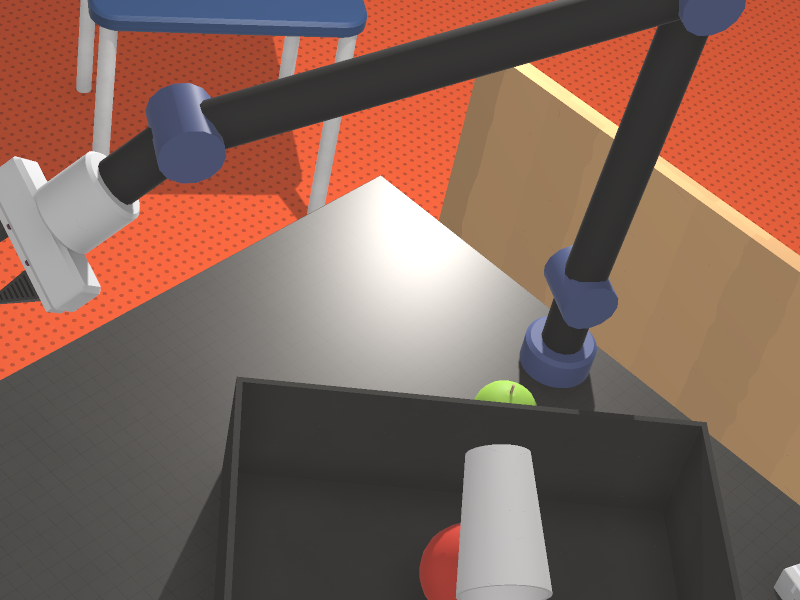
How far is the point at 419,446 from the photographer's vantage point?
1449 mm

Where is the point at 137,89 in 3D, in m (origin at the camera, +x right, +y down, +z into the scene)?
(-0.496, -0.397, 3.210)

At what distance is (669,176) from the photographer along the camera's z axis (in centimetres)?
169.9

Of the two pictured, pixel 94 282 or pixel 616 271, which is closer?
pixel 94 282

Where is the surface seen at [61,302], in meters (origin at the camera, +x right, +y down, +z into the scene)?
(-0.261, 0.002, 1.312)

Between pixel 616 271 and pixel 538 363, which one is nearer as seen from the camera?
pixel 538 363

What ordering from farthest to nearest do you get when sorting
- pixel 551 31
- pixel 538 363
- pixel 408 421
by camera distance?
1. pixel 538 363
2. pixel 408 421
3. pixel 551 31

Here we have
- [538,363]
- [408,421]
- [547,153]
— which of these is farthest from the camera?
[547,153]

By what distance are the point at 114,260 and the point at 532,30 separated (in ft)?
5.544

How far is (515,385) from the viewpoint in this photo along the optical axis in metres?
1.528

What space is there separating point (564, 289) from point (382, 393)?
227mm

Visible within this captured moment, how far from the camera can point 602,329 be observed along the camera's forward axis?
186.1 cm

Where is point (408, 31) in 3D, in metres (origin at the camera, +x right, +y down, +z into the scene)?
(0.017, -0.551, 3.491)

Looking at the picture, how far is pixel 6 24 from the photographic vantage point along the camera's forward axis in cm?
327.9

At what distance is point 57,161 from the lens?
9.940ft

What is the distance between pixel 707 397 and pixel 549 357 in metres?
0.280

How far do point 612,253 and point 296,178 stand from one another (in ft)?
5.436

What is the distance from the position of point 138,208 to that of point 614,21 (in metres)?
0.397

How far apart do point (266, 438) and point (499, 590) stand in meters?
0.241

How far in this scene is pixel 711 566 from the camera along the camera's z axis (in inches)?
54.28

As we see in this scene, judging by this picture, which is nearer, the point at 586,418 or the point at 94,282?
the point at 94,282

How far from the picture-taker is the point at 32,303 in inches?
109.38

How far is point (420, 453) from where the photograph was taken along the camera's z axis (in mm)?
1455
